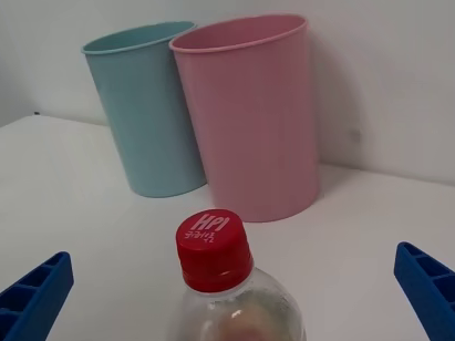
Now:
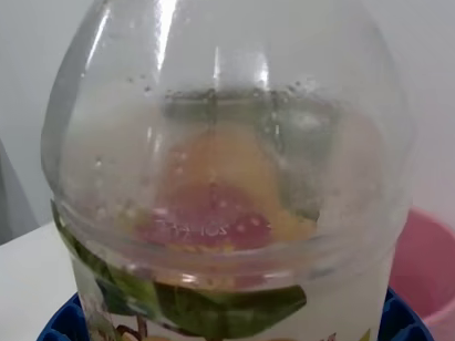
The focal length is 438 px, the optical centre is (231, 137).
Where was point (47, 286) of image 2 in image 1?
[10, 160]
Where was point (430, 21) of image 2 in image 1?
out of view
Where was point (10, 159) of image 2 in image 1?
out of view
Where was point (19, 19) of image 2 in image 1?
out of view
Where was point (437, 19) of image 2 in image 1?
out of view
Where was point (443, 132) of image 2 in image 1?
out of view
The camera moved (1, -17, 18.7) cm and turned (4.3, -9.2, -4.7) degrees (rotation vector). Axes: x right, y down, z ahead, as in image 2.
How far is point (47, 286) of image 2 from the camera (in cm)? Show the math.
Match in image 1: (10, 160)
Lens distortion: small
Corrected for the turn = (10, 160) rotated by (-4.3, 9.2, 4.7) degrees = (89, 176)
Disparity in y = 176 − 286 = -110 px
Pixels from centre = 176 − 137 = 39 px
Depth = (focal length × move down − pixels from centre × move ahead) / disparity = (438 × (-17) − 39 × 18.7) / (-110) = (-7446 − 729.3) / (-110) = -8175.3 / (-110) = 74.3 cm
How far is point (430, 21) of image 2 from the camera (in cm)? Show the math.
Match in image 1: out of view, so can't triangulate
Depth ≈ 30.9 cm
